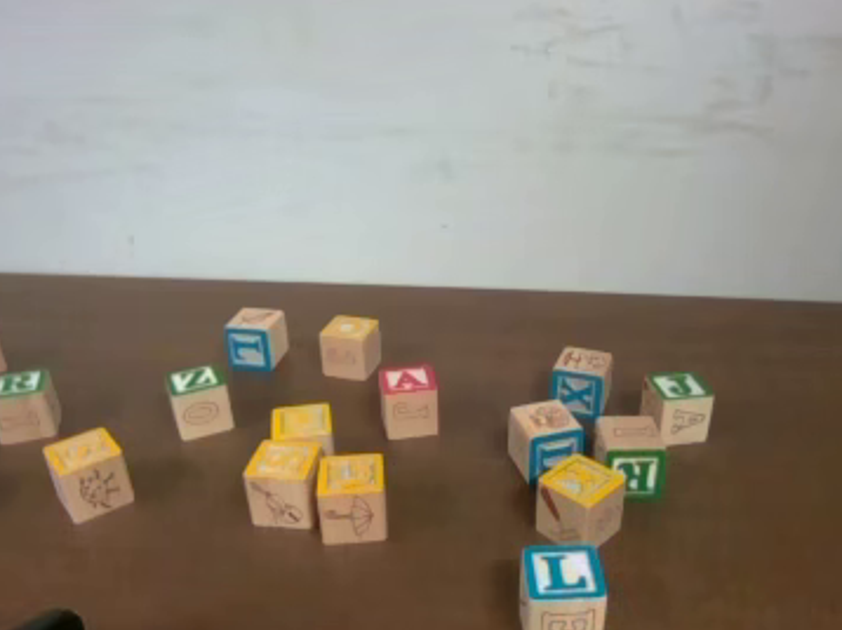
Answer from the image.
Q: Planning a pinch grasp on the cube at 349,478: how wide is it in centimetres? Format: JSON
A: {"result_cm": 3.0}
Q: Width of the plain wooden block at 281,466 please. Use centimetres. Format: JSON
A: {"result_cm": 3.3}
